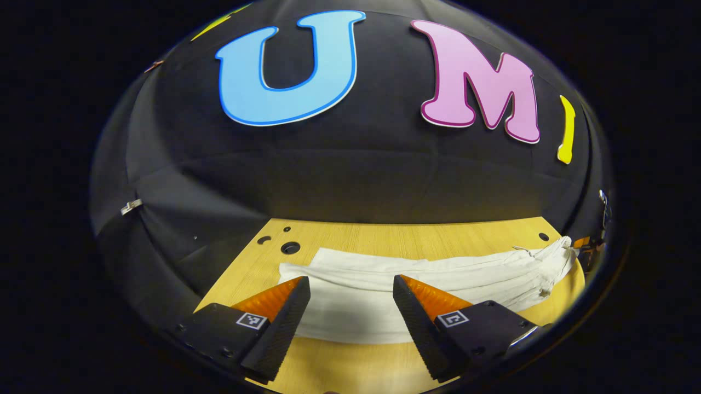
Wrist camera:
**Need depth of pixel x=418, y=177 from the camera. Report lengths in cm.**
Its depth is about 35.9 cm.

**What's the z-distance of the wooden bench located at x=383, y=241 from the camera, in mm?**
It's 440 mm away.

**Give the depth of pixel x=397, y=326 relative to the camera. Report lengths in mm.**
Roughly 216 mm from the viewpoint.

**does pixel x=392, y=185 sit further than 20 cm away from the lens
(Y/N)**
Y

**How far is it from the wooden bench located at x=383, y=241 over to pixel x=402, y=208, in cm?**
About 10.7 cm apart.

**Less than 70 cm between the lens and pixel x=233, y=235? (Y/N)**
Y

